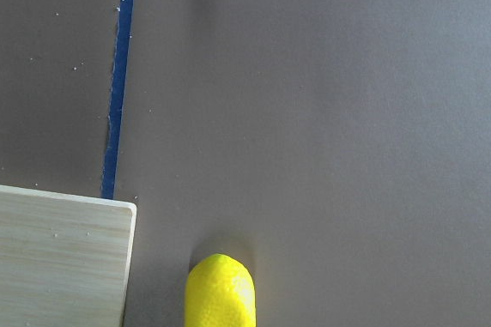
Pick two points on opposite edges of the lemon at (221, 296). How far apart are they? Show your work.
True size ≈ 5.0 cm
Edge pixels: (185, 296), (254, 296)
Size in the image = 254 - 185 = 69 px
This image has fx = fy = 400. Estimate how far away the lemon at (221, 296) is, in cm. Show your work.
Distance from the camera = focal length × true size / size in the image = 400 × 5.0 / 69 = 29.0 cm
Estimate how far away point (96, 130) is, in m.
0.310
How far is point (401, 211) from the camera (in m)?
0.319
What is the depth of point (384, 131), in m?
0.315
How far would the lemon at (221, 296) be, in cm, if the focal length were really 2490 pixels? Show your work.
Distance from the camera = focal length × true size / size in the image = 2490 × 5.0 / 69 = 180.4 cm
